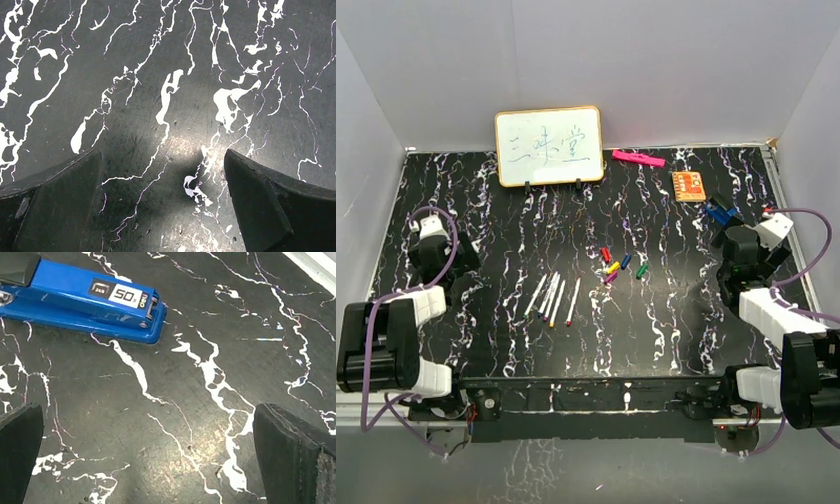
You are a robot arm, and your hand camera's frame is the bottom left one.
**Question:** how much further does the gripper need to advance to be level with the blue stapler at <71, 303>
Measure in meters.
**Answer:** 0.109m

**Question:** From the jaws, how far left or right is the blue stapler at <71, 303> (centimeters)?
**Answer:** left: 5.5cm

